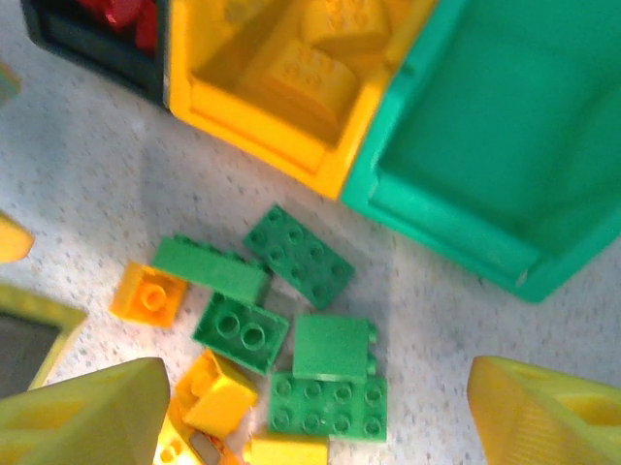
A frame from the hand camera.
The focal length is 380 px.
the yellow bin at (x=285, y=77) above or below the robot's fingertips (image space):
above
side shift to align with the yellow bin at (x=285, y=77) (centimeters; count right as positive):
-1.9
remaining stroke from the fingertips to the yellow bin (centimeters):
19.8
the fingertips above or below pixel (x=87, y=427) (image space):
above
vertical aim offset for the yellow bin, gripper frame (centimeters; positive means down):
-5.6
